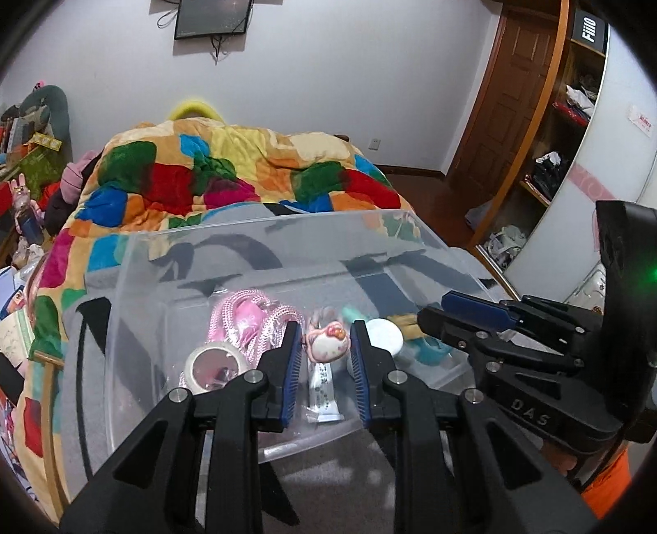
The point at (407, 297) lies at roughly 255 mm from the camera.
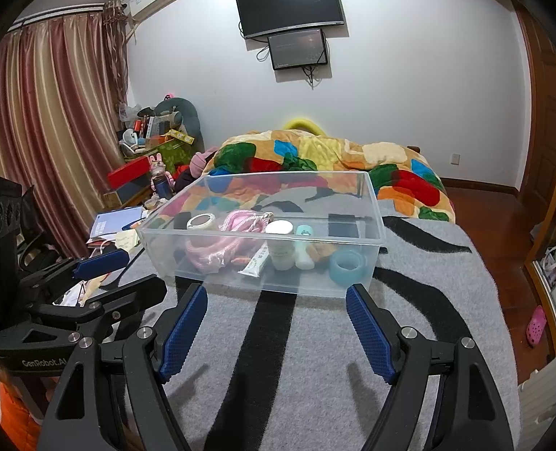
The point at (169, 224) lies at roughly 271 mm from the camera.
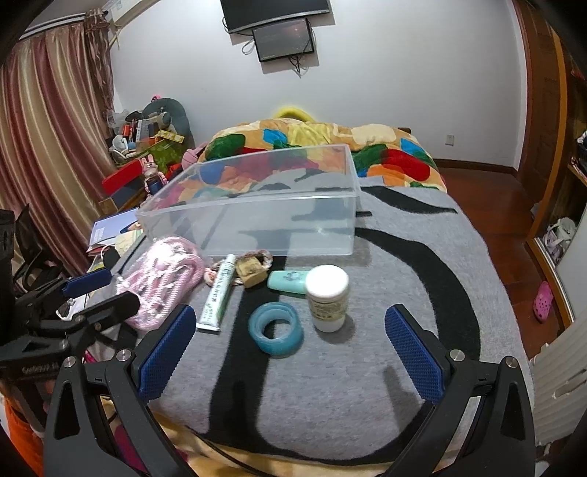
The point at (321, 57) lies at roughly 1184 mm from the camera.
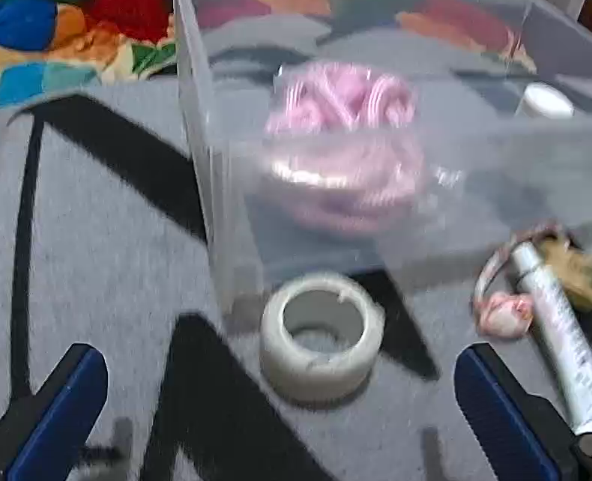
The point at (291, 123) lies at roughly 210 mm from the camera.
